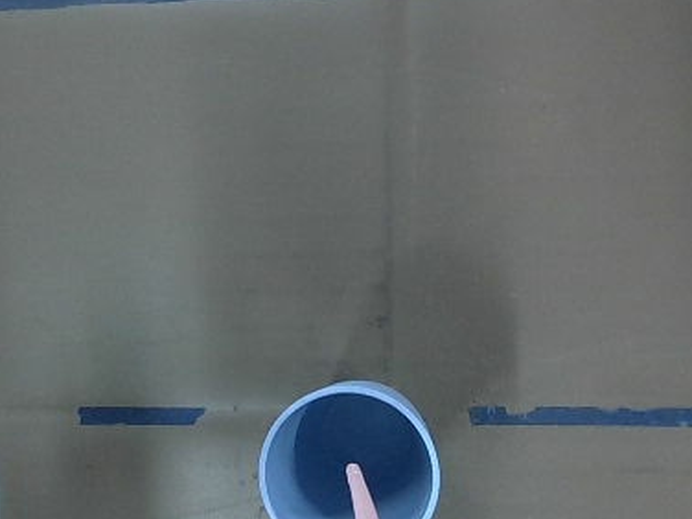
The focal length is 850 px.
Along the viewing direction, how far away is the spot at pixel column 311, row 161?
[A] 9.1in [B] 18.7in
B

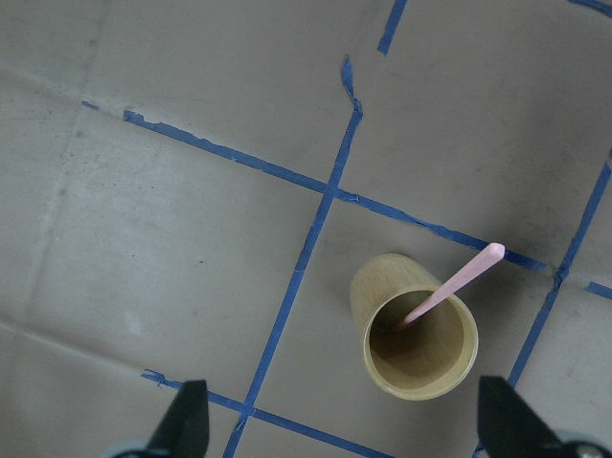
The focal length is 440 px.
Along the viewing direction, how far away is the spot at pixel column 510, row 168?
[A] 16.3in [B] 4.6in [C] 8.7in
A

